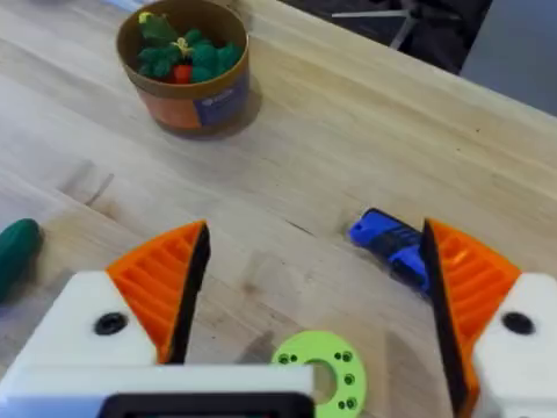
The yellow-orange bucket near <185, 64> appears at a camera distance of 19 in.
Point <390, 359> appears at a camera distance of 16 in.
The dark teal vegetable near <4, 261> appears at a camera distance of 16 in.
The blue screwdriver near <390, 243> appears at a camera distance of 17 in.
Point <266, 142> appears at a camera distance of 20 in.
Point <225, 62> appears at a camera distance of 18 in.
